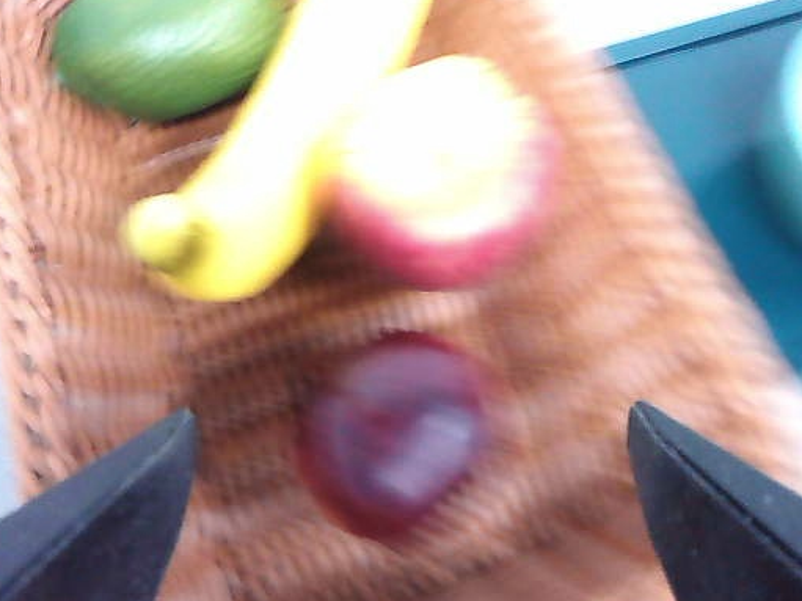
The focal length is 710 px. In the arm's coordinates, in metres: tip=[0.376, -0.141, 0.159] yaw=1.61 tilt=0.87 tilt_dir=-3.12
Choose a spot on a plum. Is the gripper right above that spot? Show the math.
Plum: pixel (394, 430)
Spot straight below the gripper: (413, 501)
Gap right in the picture ≈ -0.005 m
Gap up in the picture ≈ 0.016 m
Picture right, in the arm's axes = (cos(yaw), sin(yaw)) = (cos(1.61), sin(1.61)) = (-0.039, 0.999)
Picture up, in the arm's axes = (-sin(yaw), cos(yaw)) = (-0.999, -0.039)
Move = gap right * picture right + gap up * picture up = -0.005 * (-0.039, 0.999) + 0.016 * (-0.999, -0.039) = (-0.016, -0.006) m
New position = tip + move = (0.376, -0.141) + (-0.016, -0.006) = (0.360, -0.147) m
Length of the move = sqrt((-0.016)^2 + (-0.006)^2) = 0.017 m
Lined up (within 0.02 m)? 0.017 < 0.02, so yes
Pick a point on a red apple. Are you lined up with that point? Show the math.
Red apple: pixel (443, 176)
Spot straight below the gripper: (413, 501)
Gap right in the picture ≈ 0.008 m
Gap up in the picture ≈ 0.086 m
Picture right, in the arm's axes = (cos(yaw), sin(yaw)) = (cos(1.61), sin(1.61)) = (-0.039, 0.999)
Picture up, in the arm's axes = (-sin(yaw), cos(yaw)) = (-0.999, -0.039)
Move = gap right * picture right + gap up * picture up = 0.008 * (-0.039, 0.999) + 0.086 * (-0.999, -0.039) = (-0.086, 0.005) m
New position = tip + move = (0.376, -0.141) + (-0.086, 0.005) = (0.290, -0.136) m
Length of the move = sqrt((-0.086)^2 + 0.005^2) = 0.086 m
Lined up (within 0.02 m)? 0.086 >= 0.02, so no
